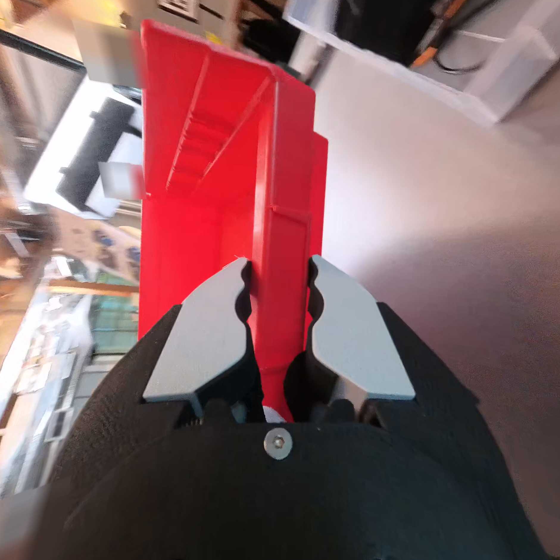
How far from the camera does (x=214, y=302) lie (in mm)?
94

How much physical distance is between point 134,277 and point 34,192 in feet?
1.79

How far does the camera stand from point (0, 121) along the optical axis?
2.54 m

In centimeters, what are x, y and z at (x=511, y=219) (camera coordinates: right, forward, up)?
(15.7, 16.1, 4.1)

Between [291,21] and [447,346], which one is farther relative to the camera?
[291,21]

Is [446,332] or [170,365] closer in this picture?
[170,365]

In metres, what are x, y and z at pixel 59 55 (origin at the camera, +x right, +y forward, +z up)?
(-0.940, 1.017, 0.956)

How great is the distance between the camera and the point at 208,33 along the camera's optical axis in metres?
2.13

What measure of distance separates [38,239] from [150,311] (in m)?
5.75

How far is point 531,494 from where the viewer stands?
139 mm

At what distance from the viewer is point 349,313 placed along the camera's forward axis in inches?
3.47

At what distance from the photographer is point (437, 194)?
0.682 ft

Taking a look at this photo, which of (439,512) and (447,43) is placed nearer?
(439,512)

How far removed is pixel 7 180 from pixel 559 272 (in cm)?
468.8

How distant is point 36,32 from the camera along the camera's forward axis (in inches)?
135.00

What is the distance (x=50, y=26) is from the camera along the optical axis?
3658mm

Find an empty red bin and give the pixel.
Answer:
(211,209)

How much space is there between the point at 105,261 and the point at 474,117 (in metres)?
1.11
